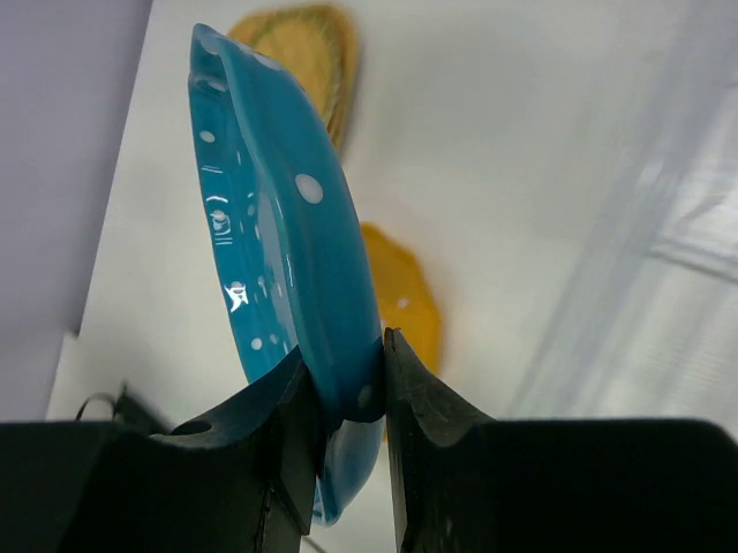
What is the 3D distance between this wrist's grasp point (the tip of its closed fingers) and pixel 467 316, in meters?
0.208

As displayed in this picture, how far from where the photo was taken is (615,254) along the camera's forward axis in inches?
11.39

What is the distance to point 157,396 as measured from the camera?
1.848ft

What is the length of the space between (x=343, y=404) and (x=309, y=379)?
1.1cm

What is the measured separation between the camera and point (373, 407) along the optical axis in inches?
4.73

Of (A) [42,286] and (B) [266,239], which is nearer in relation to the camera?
(B) [266,239]

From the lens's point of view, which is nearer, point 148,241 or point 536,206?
point 536,206

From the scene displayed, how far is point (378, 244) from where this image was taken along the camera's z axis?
1.266 ft

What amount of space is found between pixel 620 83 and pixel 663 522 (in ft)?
1.097

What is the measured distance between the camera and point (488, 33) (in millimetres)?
347

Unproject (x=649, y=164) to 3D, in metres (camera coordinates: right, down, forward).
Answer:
(0.174, -0.072, 0.283)

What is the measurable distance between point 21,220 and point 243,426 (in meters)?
0.703

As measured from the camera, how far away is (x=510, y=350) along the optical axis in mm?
322

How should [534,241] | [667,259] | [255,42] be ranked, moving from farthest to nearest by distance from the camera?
[255,42], [534,241], [667,259]

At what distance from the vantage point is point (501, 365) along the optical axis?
12.79 inches

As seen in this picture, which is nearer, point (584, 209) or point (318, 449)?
point (318, 449)

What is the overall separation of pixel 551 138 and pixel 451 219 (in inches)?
3.56

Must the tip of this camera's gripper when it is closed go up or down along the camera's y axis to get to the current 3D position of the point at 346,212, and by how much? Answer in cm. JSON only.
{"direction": "up", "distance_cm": 3.6}

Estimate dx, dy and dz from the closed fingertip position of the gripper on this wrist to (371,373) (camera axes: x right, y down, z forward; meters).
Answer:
(0.005, 0.005, -0.031)

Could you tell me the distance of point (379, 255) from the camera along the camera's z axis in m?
0.382

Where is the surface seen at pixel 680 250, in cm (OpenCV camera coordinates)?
(18.5, -1.7, 27.0)

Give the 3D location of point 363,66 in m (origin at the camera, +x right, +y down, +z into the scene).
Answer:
(-0.007, -0.194, 0.411)

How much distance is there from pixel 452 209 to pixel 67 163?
0.560 metres

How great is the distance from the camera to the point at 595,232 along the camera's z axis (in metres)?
0.297

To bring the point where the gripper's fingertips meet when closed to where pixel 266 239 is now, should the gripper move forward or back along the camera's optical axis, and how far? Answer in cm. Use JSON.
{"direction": "forward", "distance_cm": 6.6}

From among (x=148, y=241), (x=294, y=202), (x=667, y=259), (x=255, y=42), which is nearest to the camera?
(x=294, y=202)

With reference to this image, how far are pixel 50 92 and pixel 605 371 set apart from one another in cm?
69.9
